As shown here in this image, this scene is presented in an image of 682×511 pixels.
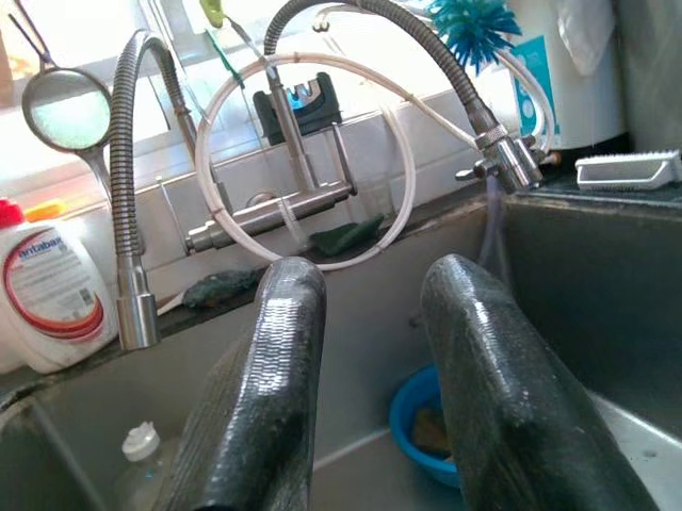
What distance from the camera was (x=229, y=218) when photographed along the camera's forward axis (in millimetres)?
404

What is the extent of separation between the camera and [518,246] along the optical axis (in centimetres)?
46.7

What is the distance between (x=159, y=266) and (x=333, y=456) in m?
0.284

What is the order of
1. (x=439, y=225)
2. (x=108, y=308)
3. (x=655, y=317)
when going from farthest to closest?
(x=439, y=225) → (x=108, y=308) → (x=655, y=317)

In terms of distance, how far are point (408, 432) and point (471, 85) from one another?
0.341 metres

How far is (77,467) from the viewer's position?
38.7 centimetres

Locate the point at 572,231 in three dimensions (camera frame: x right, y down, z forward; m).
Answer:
(0.214, -0.020, 0.391)

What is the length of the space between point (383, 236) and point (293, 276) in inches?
14.87

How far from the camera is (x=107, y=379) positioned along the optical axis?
38.6cm

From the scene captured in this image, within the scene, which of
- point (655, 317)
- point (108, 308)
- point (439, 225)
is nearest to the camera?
point (655, 317)

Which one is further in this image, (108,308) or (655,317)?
(108,308)

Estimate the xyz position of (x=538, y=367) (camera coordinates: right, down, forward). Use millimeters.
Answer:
(28, 17, 61)

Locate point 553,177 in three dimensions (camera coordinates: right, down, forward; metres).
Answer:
(0.226, -0.082, 0.452)

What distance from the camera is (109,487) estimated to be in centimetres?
39.9

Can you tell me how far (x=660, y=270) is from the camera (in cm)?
32.6

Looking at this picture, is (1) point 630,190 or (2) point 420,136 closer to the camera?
(1) point 630,190

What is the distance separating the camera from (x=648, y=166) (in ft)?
1.141

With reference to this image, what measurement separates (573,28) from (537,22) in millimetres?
44

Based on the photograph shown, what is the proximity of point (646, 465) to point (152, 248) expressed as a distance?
1.658 feet

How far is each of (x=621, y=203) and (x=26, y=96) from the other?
539 mm

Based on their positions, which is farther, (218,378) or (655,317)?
(655,317)

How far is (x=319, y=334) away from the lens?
0.249 feet

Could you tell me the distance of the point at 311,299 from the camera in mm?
81
